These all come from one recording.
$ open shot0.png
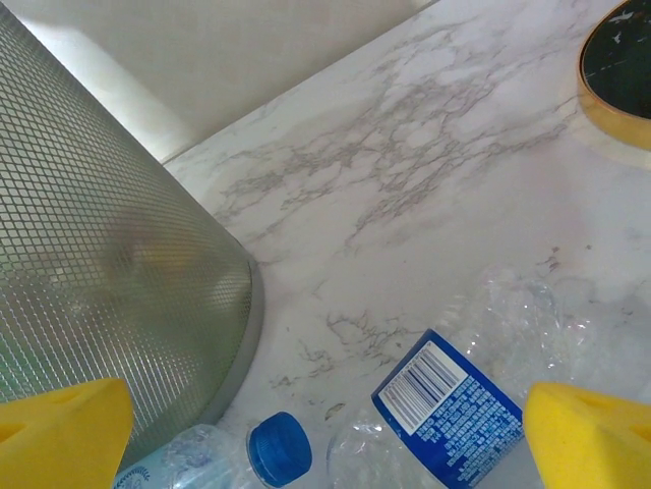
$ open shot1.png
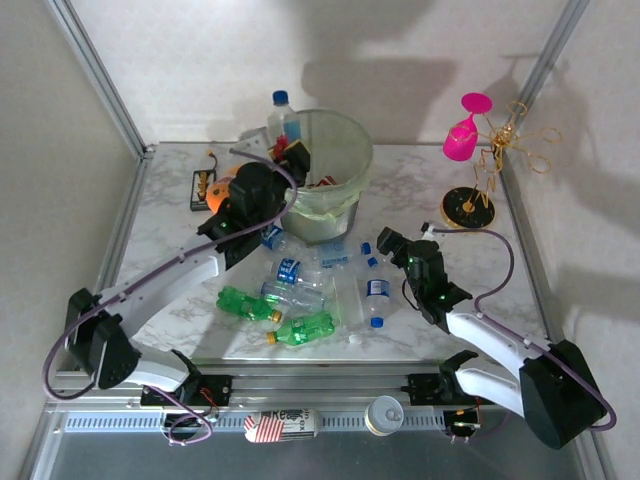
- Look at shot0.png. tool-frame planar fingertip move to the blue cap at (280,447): left 23 mm and down 96 mm
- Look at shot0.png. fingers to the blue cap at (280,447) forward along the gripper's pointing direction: 65 mm
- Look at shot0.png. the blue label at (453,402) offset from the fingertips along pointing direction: 46 mm
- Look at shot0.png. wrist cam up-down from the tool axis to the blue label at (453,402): down 47 mm
